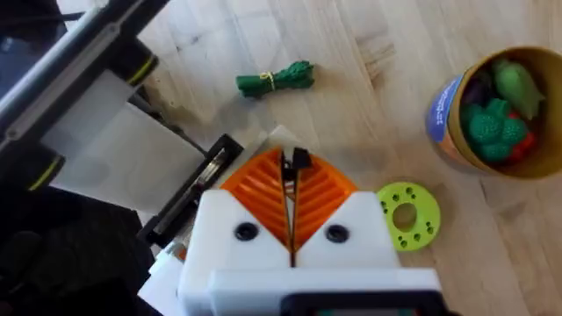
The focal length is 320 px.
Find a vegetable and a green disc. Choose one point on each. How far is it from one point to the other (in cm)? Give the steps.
Vegetable: at (274, 80), depth ≈ 41.1 cm
Green disc: at (408, 213), depth ≈ 42.7 cm
Offset in the image plane ≈ 24.9 cm
Depth offset = 42.7 − 41.1 = 1.6 cm
Straight-line distance = √(offset in the image plane² + depth offset²) = √(24.9² + 1.6²) = 25.0 cm
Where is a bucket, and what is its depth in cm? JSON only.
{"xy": [492, 109], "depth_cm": 34.7}
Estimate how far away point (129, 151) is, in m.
0.19
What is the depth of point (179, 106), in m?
0.44
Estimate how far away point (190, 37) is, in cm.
43.6
